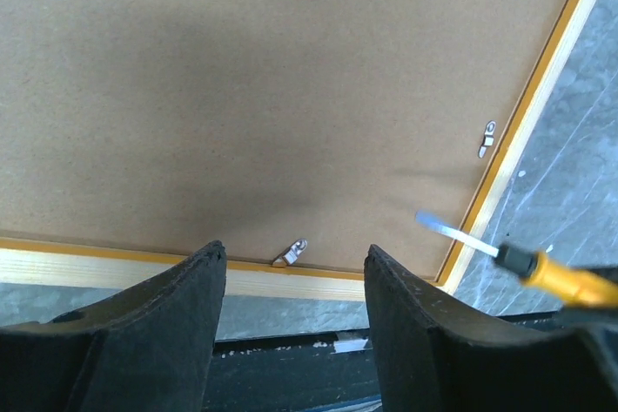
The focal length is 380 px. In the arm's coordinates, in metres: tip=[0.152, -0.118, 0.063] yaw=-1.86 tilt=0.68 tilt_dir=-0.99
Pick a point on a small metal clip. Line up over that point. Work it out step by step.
Small metal clip: at (287, 259)
Going straight down, the gripper lands at: (255, 208)
Offset right in the image ≈ 0.016 m
Offset up in the image ≈ -0.033 m
Image right, in the arm's axes = (cos(yaw), sin(yaw)) = (cos(-1.86), sin(-1.86)) = (-0.285, -0.958)
Image up, in the arm's axes = (-sin(yaw), cos(yaw)) = (0.958, -0.285)
Move = offset right × image right + offset up × image up = 0.016 × (-0.285, -0.958) + (-0.033) × (0.958, -0.285) = (-0.036, -0.006) m
New position = tip + move = (0.152, -0.118) + (-0.036, -0.006) = (0.116, -0.124) m
Distance to move = √((-0.036)² + (-0.006)²) = 0.036 m
Lined up before moving (within 0.02 m)? 0.036 ≥ 0.02, so no
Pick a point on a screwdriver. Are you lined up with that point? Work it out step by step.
Screwdriver: at (579, 287)
Going straight down, the gripper lands at: (255, 208)
Offset right in the image ≈ 0.123 m
Offset up in the image ≈ -0.027 m
Image right, in the arm's axes = (cos(yaw), sin(yaw)) = (cos(-1.86), sin(-1.86)) = (-0.285, -0.958)
Image up, in the arm's axes = (-sin(yaw), cos(yaw)) = (0.958, -0.285)
Move = offset right × image right + offset up × image up = 0.123 × (-0.285, -0.958) + (-0.027) × (0.958, -0.285) = (-0.061, -0.110) m
New position = tip + move = (0.152, -0.118) + (-0.061, -0.110) = (0.091, -0.228) m
Distance to move = √((-0.061)² + (-0.110)²) = 0.126 m
Lined up (within 0.02 m)? 0.126 ≥ 0.02, so no
